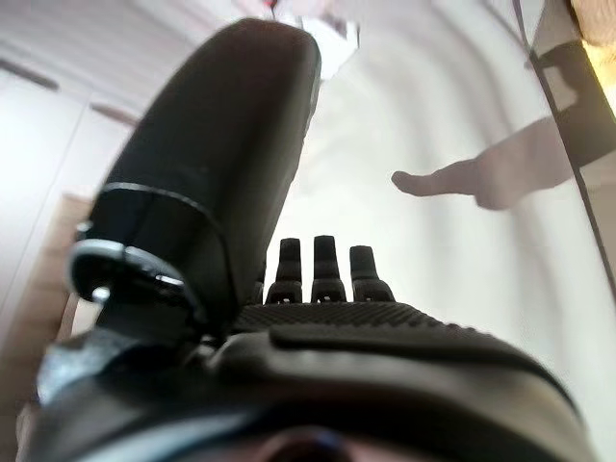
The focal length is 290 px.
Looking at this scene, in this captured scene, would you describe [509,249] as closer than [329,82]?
Yes

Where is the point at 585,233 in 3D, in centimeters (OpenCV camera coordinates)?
(32.4, 0.5, 31.4)

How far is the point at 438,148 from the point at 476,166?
44 millimetres

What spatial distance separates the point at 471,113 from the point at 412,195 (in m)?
0.132

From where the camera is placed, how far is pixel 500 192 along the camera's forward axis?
0.309 meters

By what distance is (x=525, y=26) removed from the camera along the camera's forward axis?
438 millimetres

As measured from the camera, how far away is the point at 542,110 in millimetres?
364

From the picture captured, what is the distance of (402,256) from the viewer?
30.0cm

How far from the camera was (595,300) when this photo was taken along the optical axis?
0.934 ft

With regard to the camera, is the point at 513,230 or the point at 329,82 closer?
the point at 513,230

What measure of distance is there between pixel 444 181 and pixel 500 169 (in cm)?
6.4

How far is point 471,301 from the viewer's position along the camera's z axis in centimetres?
26.6

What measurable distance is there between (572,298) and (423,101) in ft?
0.863

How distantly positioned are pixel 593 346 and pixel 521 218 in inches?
5.14

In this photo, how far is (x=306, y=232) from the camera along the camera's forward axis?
39.7 centimetres

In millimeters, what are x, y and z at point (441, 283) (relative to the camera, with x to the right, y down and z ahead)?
(148, 51, 278)

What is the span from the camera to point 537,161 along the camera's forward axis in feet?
1.099

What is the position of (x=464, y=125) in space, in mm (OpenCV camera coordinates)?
(208, -120, 342)

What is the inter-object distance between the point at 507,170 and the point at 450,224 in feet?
0.326

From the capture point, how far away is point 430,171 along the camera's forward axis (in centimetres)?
32.5

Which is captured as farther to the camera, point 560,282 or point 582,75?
point 582,75
